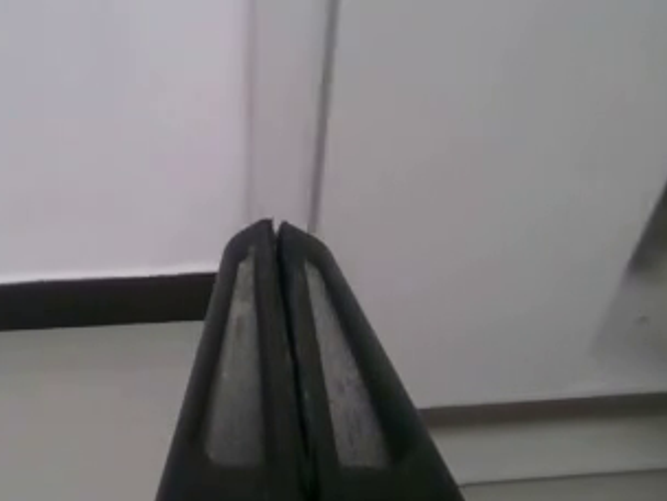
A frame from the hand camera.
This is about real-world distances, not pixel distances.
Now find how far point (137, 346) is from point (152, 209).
Approximately 147 mm

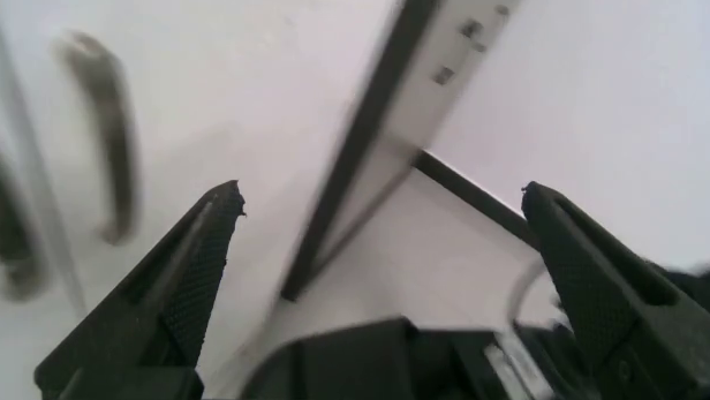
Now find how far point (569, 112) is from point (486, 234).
Approximately 472 mm

